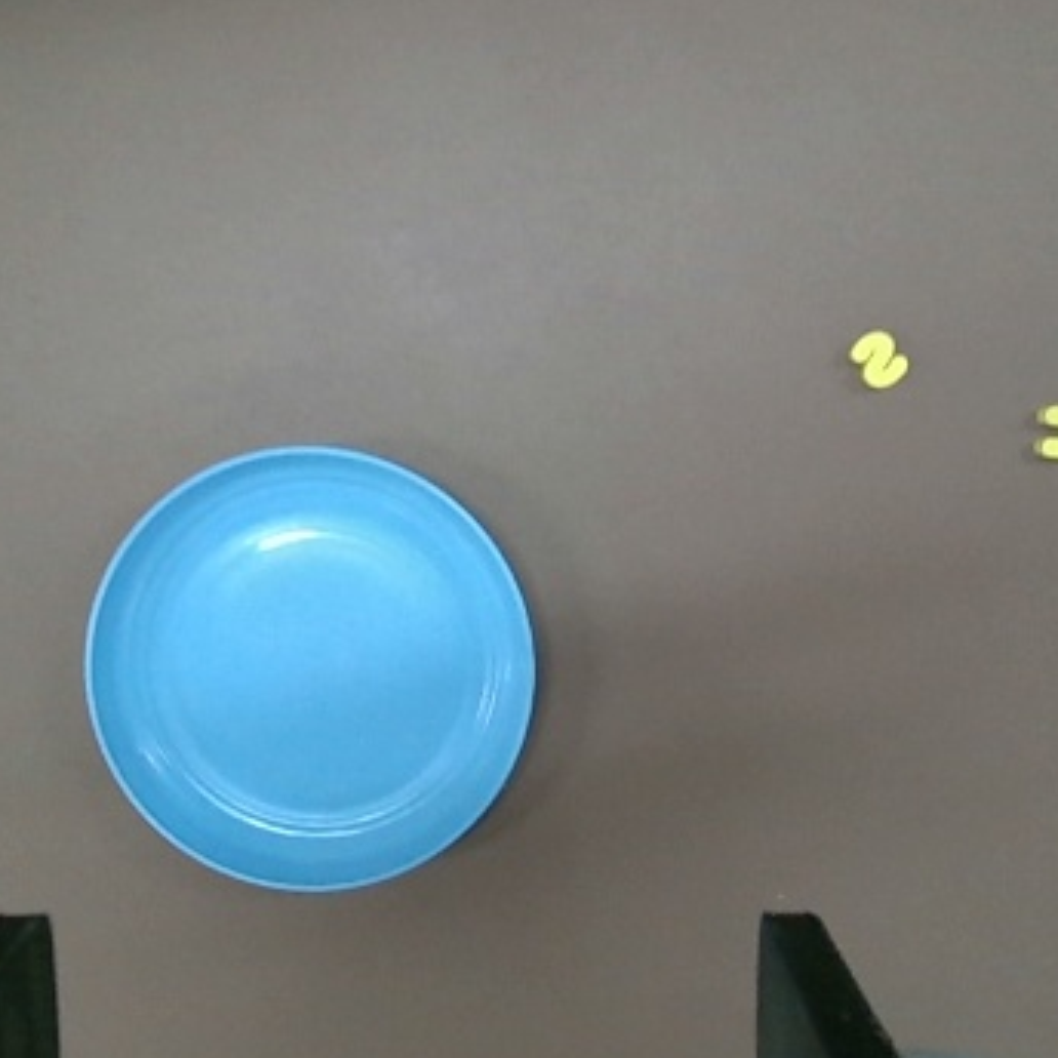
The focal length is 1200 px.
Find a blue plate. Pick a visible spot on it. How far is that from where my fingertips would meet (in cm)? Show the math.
Where the fingertips would meet: at (411, 937), depth ≈ 16.4 cm
Blue plate: at (309, 635), depth ≈ 53.9 cm
Ahead = object depth − fingertip depth = 53.9 − 16.4 = 37.5 cm
Right of the fingertips ≈ -7.0 cm
Down from the fingertips ≈ 0.5 cm
Distance = √(ahead² + right² + down²) = √(37.5² + (-7.0)² + 0.5²) = 38.2 cm
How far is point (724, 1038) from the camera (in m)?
0.555
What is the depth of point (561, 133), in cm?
53.5
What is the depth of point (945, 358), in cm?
53.9
